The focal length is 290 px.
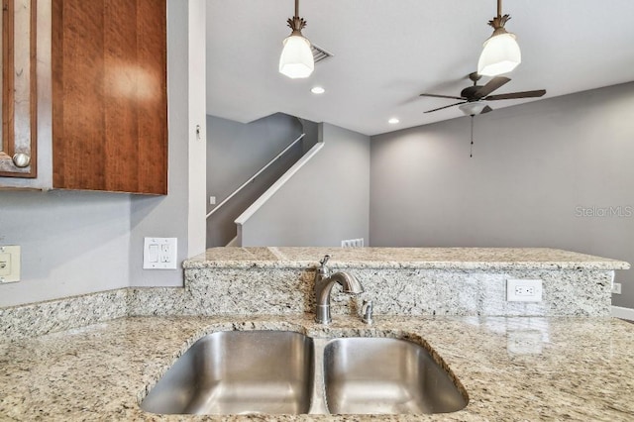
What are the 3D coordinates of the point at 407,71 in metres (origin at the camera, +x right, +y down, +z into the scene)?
(0.91, -1.40, 2.95)

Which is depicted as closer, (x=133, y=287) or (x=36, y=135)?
(x=36, y=135)

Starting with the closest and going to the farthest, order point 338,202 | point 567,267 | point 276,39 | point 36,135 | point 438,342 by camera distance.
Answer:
1. point 36,135
2. point 438,342
3. point 567,267
4. point 276,39
5. point 338,202

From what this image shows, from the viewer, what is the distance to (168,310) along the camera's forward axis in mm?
1054

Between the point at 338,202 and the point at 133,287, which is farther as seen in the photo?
the point at 338,202

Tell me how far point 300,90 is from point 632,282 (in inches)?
167

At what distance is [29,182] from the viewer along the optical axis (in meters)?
0.64

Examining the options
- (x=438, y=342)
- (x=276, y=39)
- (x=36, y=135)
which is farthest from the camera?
(x=276, y=39)

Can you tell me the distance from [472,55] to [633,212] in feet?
8.46

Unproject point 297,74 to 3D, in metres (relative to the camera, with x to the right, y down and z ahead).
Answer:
(-0.08, -0.58, 1.25)

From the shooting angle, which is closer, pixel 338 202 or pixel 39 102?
pixel 39 102

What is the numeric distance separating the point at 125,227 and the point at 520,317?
4.82 ft

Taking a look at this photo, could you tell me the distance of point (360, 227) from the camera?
5.41 meters

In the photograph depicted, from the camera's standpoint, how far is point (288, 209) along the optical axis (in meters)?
4.27

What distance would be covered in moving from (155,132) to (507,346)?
1270mm

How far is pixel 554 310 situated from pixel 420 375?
1.93 ft

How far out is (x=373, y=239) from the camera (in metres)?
5.51

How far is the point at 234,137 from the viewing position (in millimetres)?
4770

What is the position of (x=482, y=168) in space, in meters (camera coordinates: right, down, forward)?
(2.47, -0.63, 4.34)

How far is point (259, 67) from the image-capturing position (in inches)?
113

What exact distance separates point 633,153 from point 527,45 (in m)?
1.99

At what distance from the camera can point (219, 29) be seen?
2.22m

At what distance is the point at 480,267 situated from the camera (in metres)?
1.05
